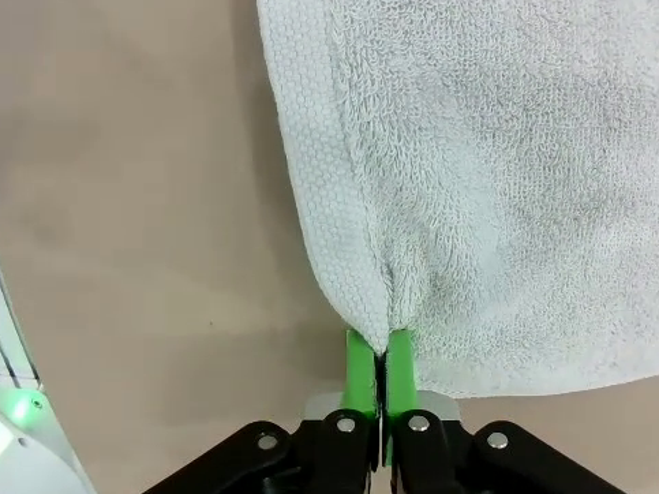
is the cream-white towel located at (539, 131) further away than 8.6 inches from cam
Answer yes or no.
No.
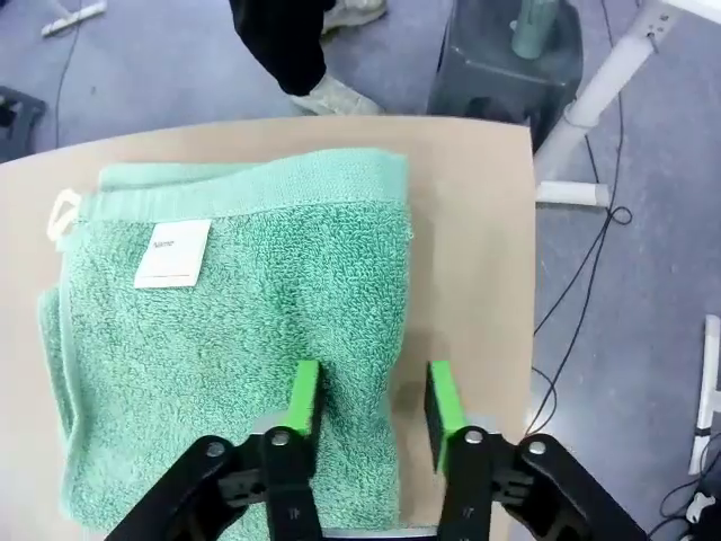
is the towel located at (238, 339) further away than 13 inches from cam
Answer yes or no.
No.
